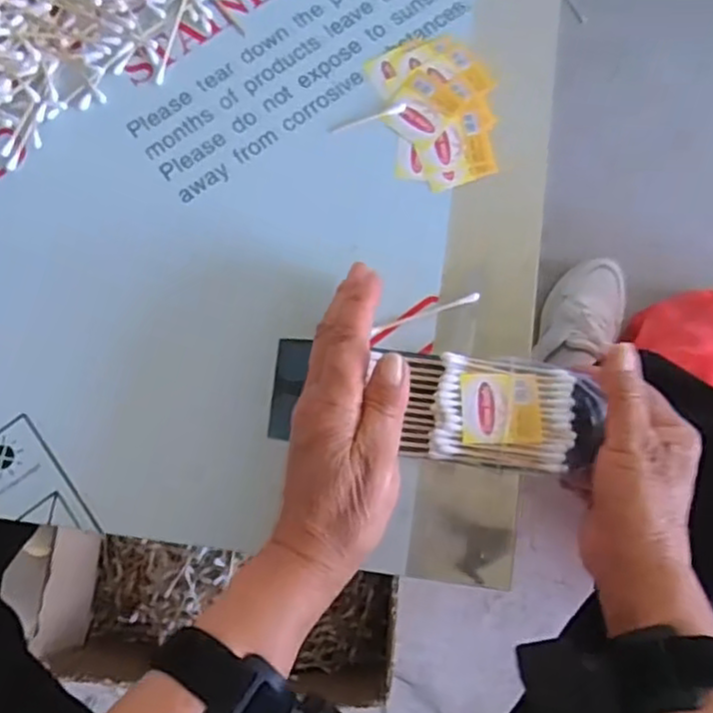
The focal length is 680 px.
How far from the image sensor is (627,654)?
0.31m

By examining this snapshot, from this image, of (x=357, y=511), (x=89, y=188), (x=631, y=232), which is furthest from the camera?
(x=631, y=232)

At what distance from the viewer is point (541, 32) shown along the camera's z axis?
0.44 meters

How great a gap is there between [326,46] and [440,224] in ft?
0.47

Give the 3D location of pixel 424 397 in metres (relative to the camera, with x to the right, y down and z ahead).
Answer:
(0.039, 0.023, 0.382)

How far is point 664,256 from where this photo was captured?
3.117ft

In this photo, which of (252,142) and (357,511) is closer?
(357,511)

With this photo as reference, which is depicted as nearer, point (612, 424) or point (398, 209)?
point (612, 424)

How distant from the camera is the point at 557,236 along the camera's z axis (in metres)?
0.99

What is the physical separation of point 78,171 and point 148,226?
2.29 inches

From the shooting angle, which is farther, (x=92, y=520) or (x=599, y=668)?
(x=92, y=520)

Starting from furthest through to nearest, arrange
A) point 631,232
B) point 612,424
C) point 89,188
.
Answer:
point 631,232 → point 89,188 → point 612,424

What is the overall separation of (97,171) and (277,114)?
0.386ft

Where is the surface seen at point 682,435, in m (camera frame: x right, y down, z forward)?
(0.174, 0.042, 0.361)

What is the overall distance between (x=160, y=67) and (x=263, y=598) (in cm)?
33.3

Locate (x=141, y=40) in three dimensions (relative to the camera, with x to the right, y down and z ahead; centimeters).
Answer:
(-13.8, -20.3, 43.6)

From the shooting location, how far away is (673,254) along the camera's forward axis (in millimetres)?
950

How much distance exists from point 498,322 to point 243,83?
0.22 m

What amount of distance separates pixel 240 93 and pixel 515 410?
0.863 feet

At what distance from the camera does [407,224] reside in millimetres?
421

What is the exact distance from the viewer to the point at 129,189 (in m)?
0.42

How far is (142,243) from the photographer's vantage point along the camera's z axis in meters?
0.41

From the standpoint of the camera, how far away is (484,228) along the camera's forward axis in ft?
1.35
